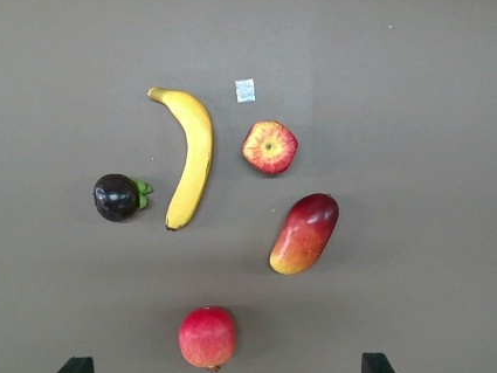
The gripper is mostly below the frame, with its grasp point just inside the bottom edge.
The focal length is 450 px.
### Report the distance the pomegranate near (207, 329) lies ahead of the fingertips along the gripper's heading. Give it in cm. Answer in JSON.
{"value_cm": 41.3}

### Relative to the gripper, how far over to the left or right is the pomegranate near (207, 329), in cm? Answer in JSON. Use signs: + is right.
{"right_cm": -5.8}

